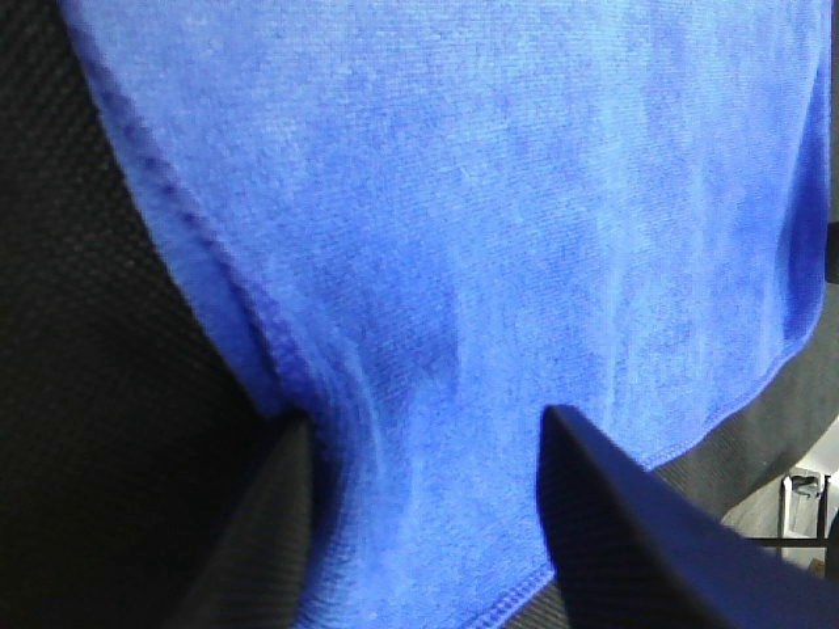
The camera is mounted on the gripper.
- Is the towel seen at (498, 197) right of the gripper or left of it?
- right
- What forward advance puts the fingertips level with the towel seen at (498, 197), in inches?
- 1.7in
